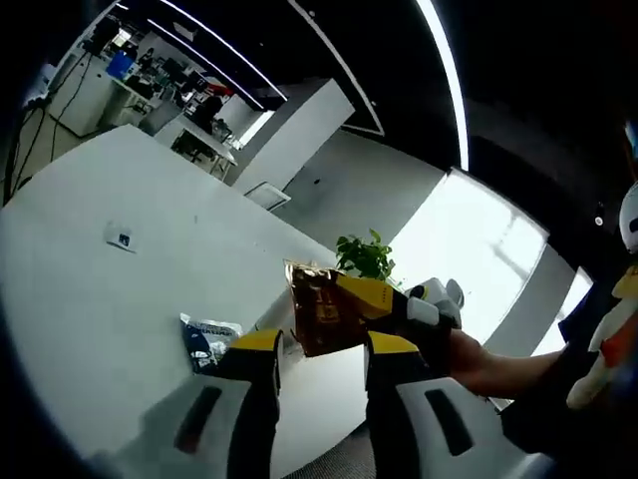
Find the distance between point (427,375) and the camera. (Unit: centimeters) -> Point (427,375) sits about 6.1 centimeters away.
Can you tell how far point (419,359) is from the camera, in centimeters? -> The depth is 7.3 centimeters.
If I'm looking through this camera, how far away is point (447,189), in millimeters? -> About 2531 millimeters.
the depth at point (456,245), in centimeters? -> Estimated at 223.7 centimeters.
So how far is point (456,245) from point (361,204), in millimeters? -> Estimated: 1508 millimeters.
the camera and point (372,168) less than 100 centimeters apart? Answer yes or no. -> No
